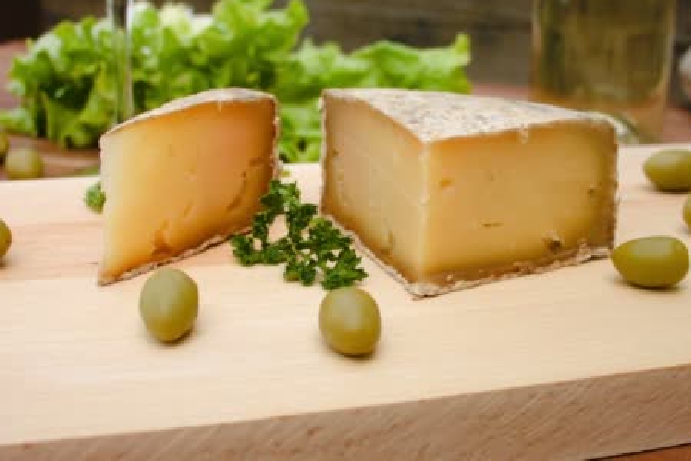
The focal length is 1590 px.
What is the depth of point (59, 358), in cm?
50.7
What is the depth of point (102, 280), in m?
0.56
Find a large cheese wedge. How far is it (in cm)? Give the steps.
Location: (466, 185)
Opposite edges: (324, 166), (613, 203)
Size in pixels = √((613 - 324)² + (203 - 166)²) = 291 px
Real size ≈ 10.5 cm
Depth = focal length · real size / size in pixels = 1590 · 10.5 / 291 = 57.4 cm
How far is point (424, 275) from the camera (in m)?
0.56
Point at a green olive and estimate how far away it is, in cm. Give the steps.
Location: (168, 303)
Opposite edges: (166, 341), (169, 268)
Size in pixels = √((169 - 166)² + (341 - 268)²) = 73 px
Real size ≈ 2.4 cm
Depth = focal length · real size / size in pixels = 1590 · 2.4 / 73 = 52.3 cm
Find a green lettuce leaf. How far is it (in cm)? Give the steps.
Location: (209, 63)
Opposite edges: (11, 77), (467, 49)
Size in pixels = √((467 - 11)² + (77 - 49)²) = 457 px
Real size ≈ 22.2 cm
Depth = focal length · real size / size in pixels = 1590 · 22.2 / 457 = 77.2 cm
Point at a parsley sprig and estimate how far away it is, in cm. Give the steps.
Location: (300, 242)
Opposite edges: (255, 215), (364, 277)
Size in pixels = √((364 - 255)² + (277 - 215)²) = 125 px
Real size ≈ 4.6 cm
Depth = focal length · real size / size in pixels = 1590 · 4.6 / 125 = 58.5 cm
